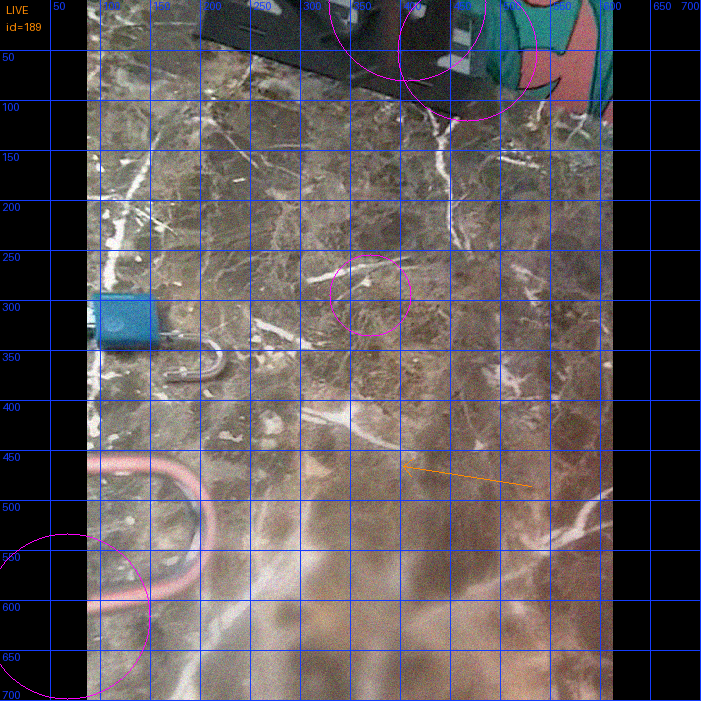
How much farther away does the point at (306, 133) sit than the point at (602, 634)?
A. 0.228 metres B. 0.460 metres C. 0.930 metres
A
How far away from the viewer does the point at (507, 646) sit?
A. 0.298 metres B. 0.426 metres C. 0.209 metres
A
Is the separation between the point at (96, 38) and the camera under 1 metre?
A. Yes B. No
A
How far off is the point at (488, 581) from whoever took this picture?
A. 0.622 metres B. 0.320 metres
B
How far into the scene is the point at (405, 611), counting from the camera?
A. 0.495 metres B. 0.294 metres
B
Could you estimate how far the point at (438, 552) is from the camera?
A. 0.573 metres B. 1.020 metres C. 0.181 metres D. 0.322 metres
D
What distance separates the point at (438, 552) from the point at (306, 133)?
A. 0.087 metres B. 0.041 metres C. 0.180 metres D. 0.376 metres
D
